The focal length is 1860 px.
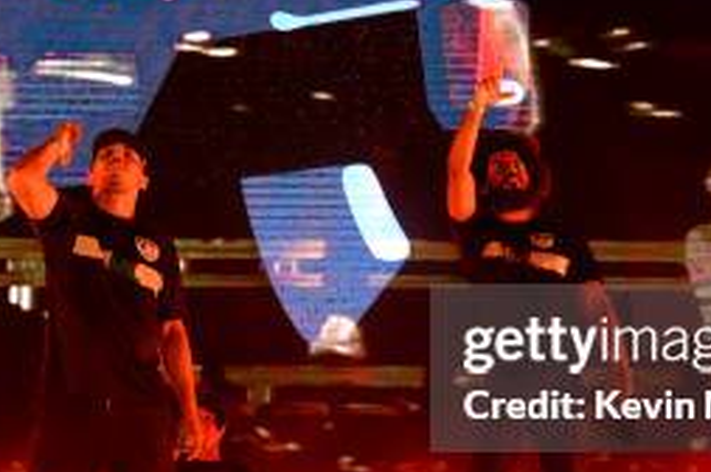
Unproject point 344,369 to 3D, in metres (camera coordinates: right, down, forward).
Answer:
(-0.05, 0.61, 8.57)

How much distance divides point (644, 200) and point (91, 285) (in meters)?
4.25

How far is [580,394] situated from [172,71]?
8.16 ft

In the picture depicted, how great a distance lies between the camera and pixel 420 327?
339 inches

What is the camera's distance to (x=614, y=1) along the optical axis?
8.82m

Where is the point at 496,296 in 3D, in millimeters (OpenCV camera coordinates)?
(542, 233, 7221)

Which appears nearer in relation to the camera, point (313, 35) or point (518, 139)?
point (518, 139)

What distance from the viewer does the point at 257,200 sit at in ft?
28.4

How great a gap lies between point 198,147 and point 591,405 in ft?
7.16

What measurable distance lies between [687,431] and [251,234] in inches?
85.6

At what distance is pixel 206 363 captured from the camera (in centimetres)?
851

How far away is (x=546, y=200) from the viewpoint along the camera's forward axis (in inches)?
239

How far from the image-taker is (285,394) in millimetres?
8560

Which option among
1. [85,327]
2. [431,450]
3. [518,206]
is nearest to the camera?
[85,327]

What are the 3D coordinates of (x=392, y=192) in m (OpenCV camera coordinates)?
(0.17, -0.20, 8.65)

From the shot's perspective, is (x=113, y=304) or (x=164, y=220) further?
(x=164, y=220)

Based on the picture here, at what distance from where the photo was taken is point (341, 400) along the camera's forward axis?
8.56m

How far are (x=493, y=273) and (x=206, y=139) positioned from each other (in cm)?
302

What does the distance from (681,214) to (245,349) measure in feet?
6.98

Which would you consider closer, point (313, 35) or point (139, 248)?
point (139, 248)

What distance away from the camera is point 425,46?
28.9 ft

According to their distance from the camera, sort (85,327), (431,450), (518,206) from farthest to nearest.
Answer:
(431,450), (518,206), (85,327)

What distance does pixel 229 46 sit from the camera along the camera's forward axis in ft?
28.7
